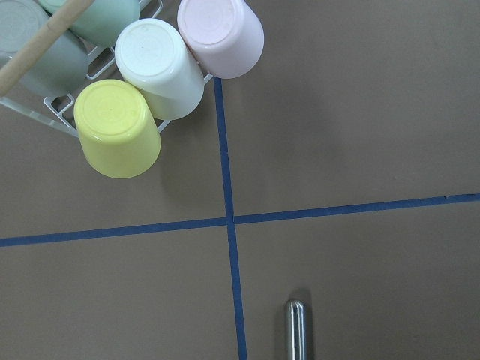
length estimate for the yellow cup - 93mm
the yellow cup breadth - 63mm
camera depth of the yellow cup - 280mm
